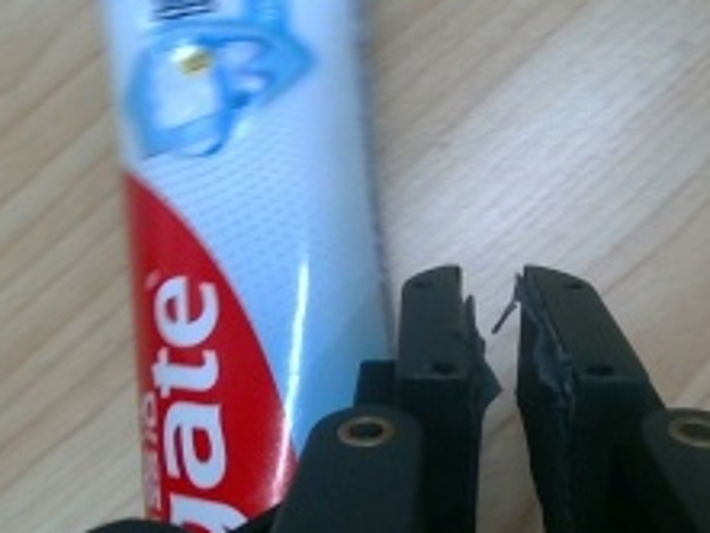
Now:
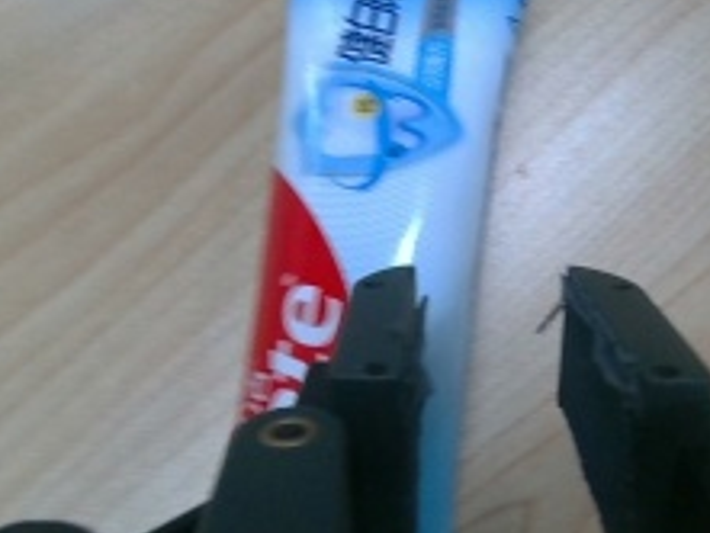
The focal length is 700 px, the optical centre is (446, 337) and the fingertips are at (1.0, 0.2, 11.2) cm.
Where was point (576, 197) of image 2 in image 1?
[506, 169]
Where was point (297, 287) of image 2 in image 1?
[164, 282]
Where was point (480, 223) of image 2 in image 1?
[370, 184]
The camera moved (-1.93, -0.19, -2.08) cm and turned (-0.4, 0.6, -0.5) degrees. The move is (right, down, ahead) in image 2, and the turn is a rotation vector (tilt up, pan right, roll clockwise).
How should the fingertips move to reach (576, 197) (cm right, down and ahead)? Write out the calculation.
Same point in image 1: (506, 169)
Lens distortion: small
Without the rotation = (506, 169) rotated by (0.4, -0.6, 0.5) degrees = (500, 164)
Disparity in x = 500 - 576 = -76 px
Pixels from centre = 500 - 446 = 54 px
Depth = (focal length * move right - pixels from centre * move ahead) / disparity = (700 * (-1.93) - 54 * (-2.08)) / (-76) = (-1351 - (-112.32)) / (-76) = -1238.68 / (-76) = 16.3 cm
Right of the camera = (x - centre x) * depth / focal length = (576 - 446) * 16.3 / 700 = 3.0 cm
Down from the camera = (y - centre y) * depth / focal length = (197 - 337) * 16.3 / 700 = -3.3 cm
From the fingertips = (right, down, depth) - fingertips = (3.0, -3.3, 16.3) - (1.0, 0.2, 11.2) = (2.0, -3.5, 5.1) cm
Between the fingers? no
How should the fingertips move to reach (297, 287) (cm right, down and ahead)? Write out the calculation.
Same point in image 1: (164, 282)
Lens distortion: small
Without the rotation = (164, 282) rotated by (0.4, -0.6, 0.5) degrees = (156, 274)
Disparity in x = 156 - 297 = -141 px
Pixels from centre = 156 - 446 = -290 px
Depth = (focal length * move right - pixels from centre * move ahead) / disparity = (700 * (-1.93) - (-290) * (-2.08)) / (-141) = (-1351 - 603.2) / (-141) = -1954.2 / (-141) = 13.9 cm
Right of the camera = (x - centre x) * depth / focal length = (297 - 446) * 13.9 / 700 = -3.0 cm
Down from the camera = (y - centre y) * depth / focal length = (287 - 337) * 13.9 / 700 = -1.0 cm
From the fingertips = (right, down, depth) - fingertips = (-3.0, -1.0, 13.9) - (1.0, 0.2, 11.2) = (-4.0, -1.2, 2.7) cm
Between the fingers? no
